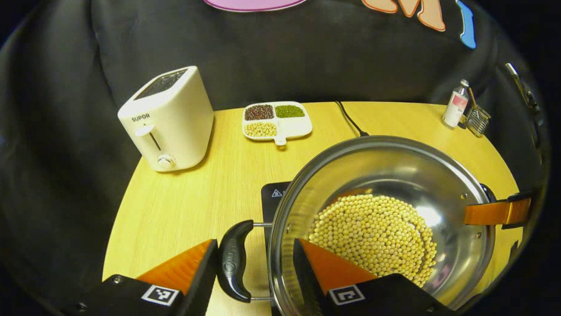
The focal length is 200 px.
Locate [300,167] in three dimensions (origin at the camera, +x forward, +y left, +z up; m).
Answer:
(0.353, -0.038, -0.019)

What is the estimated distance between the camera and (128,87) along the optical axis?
0.355m

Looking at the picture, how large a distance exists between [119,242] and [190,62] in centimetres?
45.7

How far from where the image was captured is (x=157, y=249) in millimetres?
211

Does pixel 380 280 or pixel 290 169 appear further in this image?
pixel 290 169

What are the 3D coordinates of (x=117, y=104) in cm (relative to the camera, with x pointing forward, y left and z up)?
(36.3, 42.2, 16.6)

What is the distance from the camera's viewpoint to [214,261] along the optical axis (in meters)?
0.114

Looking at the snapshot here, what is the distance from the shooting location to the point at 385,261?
155mm

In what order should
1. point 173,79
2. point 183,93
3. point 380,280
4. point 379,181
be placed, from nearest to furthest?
point 380,280
point 379,181
point 183,93
point 173,79

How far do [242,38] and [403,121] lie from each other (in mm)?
481

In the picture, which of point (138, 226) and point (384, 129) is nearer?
point (138, 226)

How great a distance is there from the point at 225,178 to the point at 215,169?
0.109ft

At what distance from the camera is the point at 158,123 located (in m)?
0.233

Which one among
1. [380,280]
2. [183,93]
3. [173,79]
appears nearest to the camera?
[380,280]

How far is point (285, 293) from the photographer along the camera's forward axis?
0.332 ft

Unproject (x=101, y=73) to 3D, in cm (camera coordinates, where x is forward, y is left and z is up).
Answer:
(28.6, 43.6, 25.0)

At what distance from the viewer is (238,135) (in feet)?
1.373

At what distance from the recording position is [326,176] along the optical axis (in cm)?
18.6

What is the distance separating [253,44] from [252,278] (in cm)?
49.4

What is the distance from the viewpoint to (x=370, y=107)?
1.684 ft

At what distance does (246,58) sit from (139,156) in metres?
0.445

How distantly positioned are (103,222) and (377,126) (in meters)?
0.796

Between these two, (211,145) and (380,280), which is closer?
(380,280)
